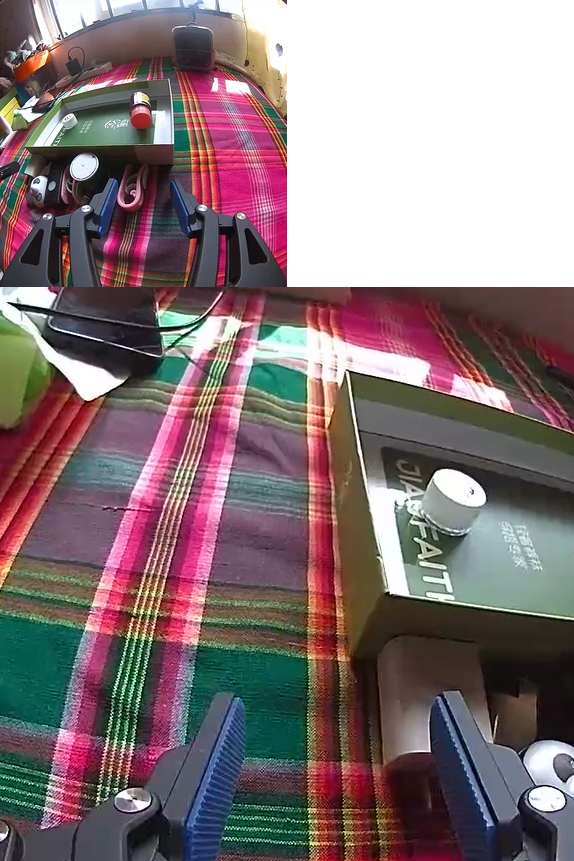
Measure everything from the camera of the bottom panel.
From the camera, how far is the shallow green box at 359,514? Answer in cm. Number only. 17.8
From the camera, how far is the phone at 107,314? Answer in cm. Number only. 25.5
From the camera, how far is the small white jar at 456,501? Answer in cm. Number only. 21.2
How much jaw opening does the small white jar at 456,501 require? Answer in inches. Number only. 1.1
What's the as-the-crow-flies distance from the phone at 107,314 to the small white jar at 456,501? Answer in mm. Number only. 240
